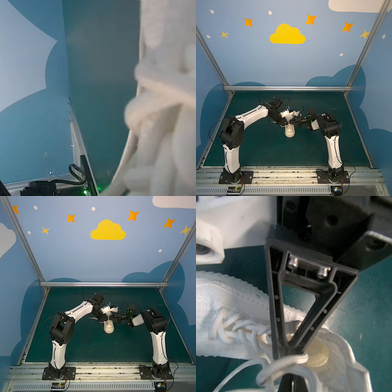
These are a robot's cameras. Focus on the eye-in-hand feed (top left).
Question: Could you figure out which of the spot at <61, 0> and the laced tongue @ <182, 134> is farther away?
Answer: the spot at <61, 0>

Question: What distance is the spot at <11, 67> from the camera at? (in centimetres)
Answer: 67.4 centimetres

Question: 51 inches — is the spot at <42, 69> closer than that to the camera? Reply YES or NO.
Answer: YES

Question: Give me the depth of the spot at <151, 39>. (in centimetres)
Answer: 7.2 centimetres

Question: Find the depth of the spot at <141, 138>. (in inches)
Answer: 2.7 inches

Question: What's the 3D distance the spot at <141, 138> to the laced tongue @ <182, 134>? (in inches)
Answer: 0.4 inches

